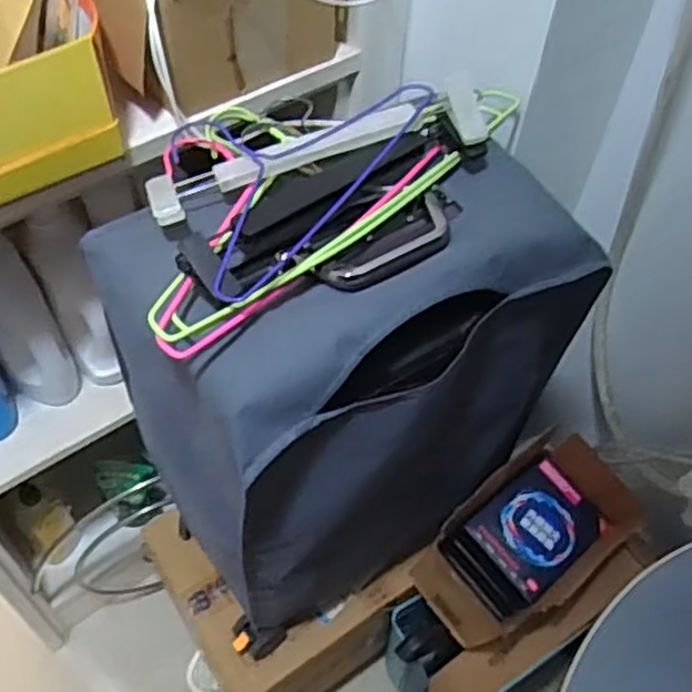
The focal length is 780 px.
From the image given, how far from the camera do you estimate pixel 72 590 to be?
122.5cm

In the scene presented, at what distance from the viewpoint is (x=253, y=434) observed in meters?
0.573

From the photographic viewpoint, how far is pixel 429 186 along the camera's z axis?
68.9cm

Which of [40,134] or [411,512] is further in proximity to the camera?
[411,512]

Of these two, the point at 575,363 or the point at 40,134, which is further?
the point at 575,363

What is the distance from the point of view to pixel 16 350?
94.7cm

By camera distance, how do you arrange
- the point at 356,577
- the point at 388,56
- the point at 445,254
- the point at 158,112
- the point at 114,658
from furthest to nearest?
1. the point at 114,658
2. the point at 356,577
3. the point at 388,56
4. the point at 158,112
5. the point at 445,254

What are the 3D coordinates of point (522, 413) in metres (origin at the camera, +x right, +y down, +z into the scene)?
(0.199, 0.076, 0.876)

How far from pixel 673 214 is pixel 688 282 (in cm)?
7.9

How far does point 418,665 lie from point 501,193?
682mm

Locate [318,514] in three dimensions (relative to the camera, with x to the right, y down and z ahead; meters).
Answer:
(-0.025, 0.154, 0.706)

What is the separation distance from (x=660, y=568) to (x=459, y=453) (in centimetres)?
34.0

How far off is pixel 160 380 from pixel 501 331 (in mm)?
300

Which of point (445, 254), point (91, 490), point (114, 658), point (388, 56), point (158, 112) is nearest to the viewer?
point (445, 254)

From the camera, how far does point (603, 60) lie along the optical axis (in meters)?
0.839

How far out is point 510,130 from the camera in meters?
0.803

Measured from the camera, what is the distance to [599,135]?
2.986 feet

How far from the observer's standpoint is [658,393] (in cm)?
98.2

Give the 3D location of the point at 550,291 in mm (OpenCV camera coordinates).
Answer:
(179, -48, 688)

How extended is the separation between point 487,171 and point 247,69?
26.4cm

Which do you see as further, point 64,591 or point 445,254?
point 64,591

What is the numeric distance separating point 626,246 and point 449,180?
1.160ft

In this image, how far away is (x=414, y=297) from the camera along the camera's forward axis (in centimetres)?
60.8
